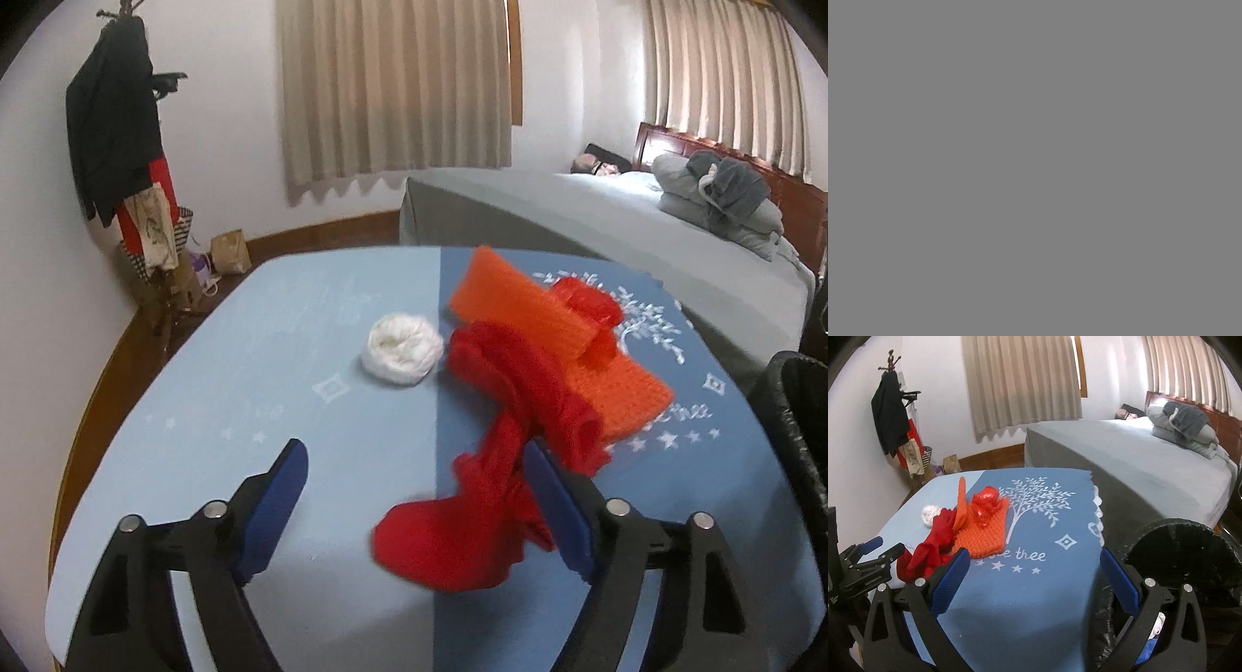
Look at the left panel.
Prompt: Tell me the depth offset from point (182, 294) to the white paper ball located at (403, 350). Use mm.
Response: -1066 millimeters

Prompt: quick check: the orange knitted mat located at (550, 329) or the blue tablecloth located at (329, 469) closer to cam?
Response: The blue tablecloth

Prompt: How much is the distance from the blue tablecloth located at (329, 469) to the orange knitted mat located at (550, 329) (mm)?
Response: 173 millimeters

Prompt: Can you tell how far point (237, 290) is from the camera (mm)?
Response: 396 millimeters

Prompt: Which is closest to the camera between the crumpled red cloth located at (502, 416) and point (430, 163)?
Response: The crumpled red cloth located at (502, 416)

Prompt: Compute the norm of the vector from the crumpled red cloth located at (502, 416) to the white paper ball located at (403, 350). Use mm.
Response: 82 millimeters

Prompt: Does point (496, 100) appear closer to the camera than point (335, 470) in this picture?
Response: No

